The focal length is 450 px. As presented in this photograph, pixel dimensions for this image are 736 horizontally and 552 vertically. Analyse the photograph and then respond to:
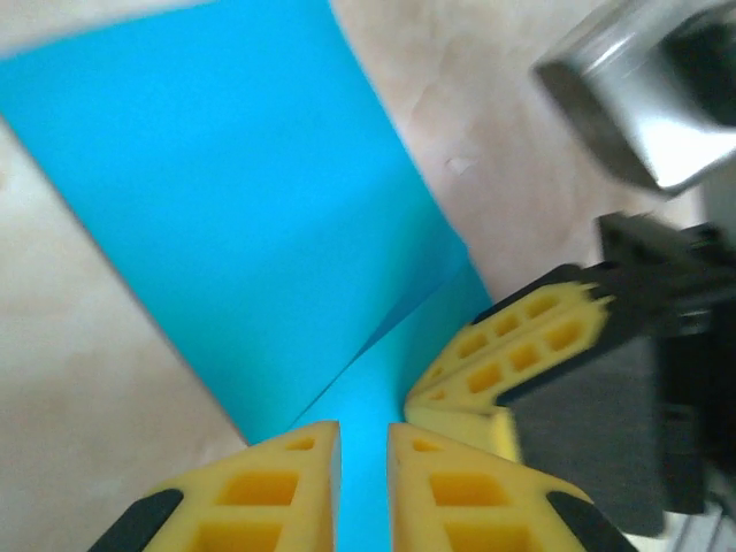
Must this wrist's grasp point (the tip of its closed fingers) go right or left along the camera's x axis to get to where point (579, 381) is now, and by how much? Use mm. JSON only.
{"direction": "right", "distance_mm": 48}

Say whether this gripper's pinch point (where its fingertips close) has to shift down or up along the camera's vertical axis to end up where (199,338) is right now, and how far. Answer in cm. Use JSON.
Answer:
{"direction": "up", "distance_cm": 2.0}

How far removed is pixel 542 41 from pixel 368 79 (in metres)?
0.110

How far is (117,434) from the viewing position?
0.099m

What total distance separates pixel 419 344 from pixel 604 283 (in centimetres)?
5.7

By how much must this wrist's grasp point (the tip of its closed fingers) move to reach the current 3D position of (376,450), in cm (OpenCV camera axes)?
(0.4, 1.7, 4.1)

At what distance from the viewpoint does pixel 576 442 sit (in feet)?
0.348

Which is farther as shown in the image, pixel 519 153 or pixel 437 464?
pixel 519 153

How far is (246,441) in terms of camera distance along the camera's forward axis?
0.114 m

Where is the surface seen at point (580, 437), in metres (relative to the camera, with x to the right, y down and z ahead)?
(0.052, 0.037, 0.105)

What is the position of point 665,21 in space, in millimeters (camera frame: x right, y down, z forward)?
(57, -48, 83)

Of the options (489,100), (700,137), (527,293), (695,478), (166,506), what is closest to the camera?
(166,506)

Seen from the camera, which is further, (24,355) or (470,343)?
(470,343)

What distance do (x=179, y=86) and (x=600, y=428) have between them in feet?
0.432

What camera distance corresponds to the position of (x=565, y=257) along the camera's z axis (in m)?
0.199

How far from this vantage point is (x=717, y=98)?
8.4 cm

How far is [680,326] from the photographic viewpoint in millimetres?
99

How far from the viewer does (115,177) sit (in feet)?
0.340

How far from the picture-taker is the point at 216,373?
0.368ft

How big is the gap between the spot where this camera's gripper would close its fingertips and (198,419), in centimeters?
4.3

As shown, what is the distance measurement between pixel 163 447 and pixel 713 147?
0.442 ft

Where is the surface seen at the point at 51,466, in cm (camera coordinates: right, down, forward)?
(-6.4, 3.8, 9.2)

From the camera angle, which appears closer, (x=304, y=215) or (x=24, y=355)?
(x=24, y=355)

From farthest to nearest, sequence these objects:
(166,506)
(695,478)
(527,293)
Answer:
(527,293) > (695,478) > (166,506)

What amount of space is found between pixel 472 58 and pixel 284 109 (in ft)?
0.297

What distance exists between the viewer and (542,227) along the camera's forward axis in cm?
19.2

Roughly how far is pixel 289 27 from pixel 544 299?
111mm
